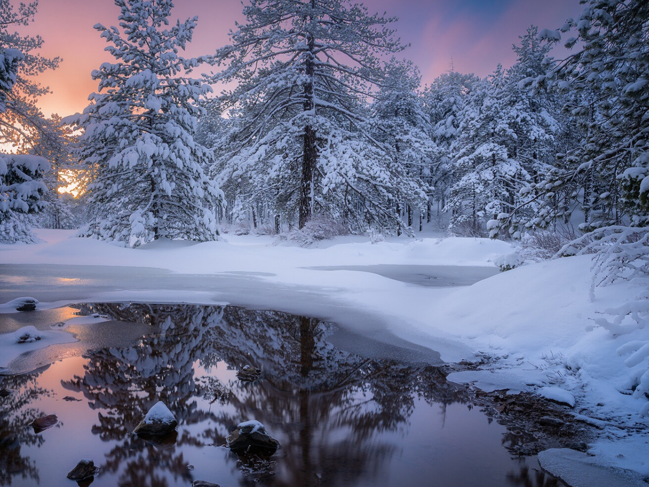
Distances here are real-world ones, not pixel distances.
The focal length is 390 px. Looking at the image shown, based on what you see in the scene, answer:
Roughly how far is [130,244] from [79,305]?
8.96 m

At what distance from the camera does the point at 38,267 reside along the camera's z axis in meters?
12.4

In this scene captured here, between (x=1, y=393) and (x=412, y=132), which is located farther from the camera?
(x=412, y=132)

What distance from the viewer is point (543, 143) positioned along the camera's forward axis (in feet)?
91.5

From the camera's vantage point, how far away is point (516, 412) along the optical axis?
13.0 feet

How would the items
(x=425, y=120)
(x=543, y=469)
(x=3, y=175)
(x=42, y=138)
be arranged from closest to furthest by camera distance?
(x=543, y=469) → (x=3, y=175) → (x=42, y=138) → (x=425, y=120)

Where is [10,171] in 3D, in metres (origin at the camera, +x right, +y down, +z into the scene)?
(-8.80, -2.02, 9.69)

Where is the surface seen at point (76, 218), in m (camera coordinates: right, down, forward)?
(-31.35, -3.26, 44.92)

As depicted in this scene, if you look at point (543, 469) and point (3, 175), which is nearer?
point (543, 469)

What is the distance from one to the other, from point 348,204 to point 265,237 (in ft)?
46.6

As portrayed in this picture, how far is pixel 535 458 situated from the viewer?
126 inches

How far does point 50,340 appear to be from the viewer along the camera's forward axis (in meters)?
5.10

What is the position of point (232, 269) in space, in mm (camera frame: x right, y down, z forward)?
(-3189, 867, 12820)

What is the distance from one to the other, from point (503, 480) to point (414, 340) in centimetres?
318

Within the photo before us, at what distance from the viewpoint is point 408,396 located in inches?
167

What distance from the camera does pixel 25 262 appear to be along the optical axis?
13833mm

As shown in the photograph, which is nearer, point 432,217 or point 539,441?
point 539,441

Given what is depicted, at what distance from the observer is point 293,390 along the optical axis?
4168 mm

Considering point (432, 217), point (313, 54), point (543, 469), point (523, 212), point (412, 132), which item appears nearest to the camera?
point (543, 469)

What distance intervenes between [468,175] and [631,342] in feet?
80.2

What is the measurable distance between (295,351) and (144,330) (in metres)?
2.51

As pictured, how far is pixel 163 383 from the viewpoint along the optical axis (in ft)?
13.4

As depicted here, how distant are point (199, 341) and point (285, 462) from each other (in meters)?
3.12
